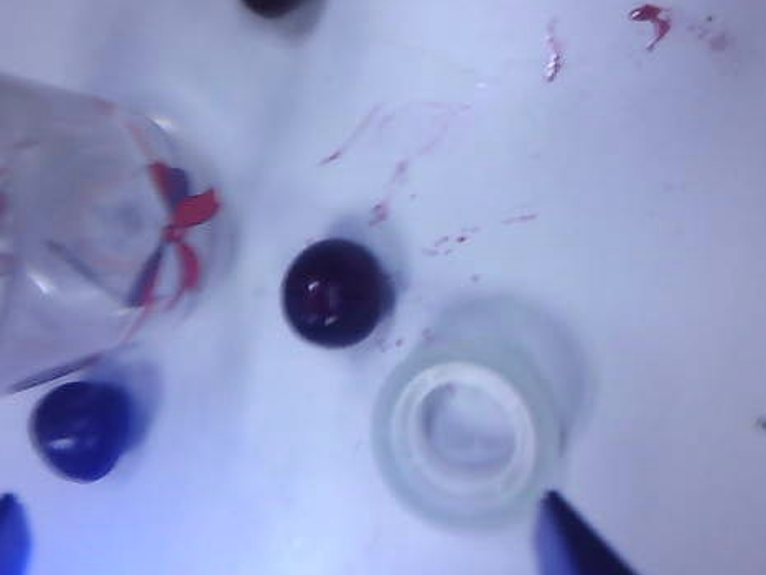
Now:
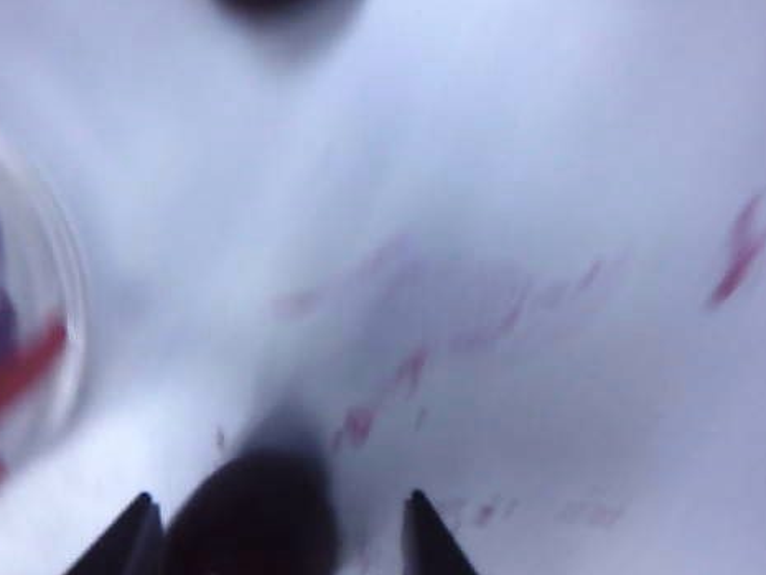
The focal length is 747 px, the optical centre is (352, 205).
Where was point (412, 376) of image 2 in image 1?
[401, 177]
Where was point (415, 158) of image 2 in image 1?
[372, 62]
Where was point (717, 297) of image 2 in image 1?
[545, 80]
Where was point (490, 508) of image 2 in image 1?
[462, 237]
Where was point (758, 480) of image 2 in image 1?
[601, 171]
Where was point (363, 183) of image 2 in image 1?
[349, 84]
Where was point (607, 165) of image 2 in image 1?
[467, 31]
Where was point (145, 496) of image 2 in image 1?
on the gripper
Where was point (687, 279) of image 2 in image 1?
[527, 75]
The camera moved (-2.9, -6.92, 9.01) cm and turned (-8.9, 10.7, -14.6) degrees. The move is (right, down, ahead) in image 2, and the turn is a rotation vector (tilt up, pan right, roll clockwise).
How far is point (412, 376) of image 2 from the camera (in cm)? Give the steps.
Same point in image 1: (401, 177)
Lens distortion: small
Without the rotation = (401, 177) rotated by (8.9, -10.7, 14.6) degrees = (283, 55)
Parallax in y = 55 - 376 = -321 px
Pixels from centre = 55 - 205 = -150 px
Depth = (focal length * move down - pixels from centre * move ahead) / parallax = (747 * (-6.92) - (-150) * 9.01) / (-321) = (-5169.24 - (-1351.5)) / (-321) = -3817.74 / (-321) = 11.9 cm
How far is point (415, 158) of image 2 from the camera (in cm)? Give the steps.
Same point in image 1: (372, 62)
Lens distortion: small
Without the rotation = (372, 62) rotated by (8.9, -10.7, 14.6) degrees = (283, -72)
Parallax in y = -72 - 158 = -230 px
Pixels from centre = -72 - 205 = -277 px
Depth = (focal length * move down - pixels from centre * move ahead) / parallax = (747 * (-6.92) - (-277) * 9.01) / (-230) = (-5169.24 - (-2495.77)) / (-230) = -2673.47 / (-230) = 11.6 cm
